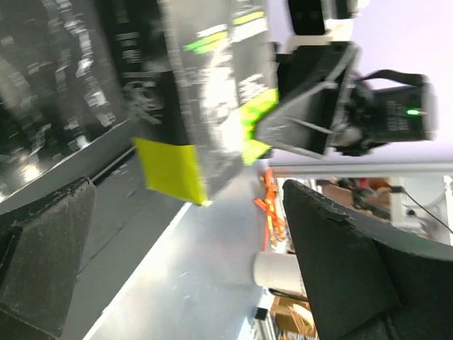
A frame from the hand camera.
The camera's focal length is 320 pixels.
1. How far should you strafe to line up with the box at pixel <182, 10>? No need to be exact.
Just about 5 mm to the left.
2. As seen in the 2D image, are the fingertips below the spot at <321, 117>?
Yes.
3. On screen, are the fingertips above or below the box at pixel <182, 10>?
In the picture, the fingertips are below the box at pixel <182, 10>.
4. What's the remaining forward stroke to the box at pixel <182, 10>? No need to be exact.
Something like 70 mm.
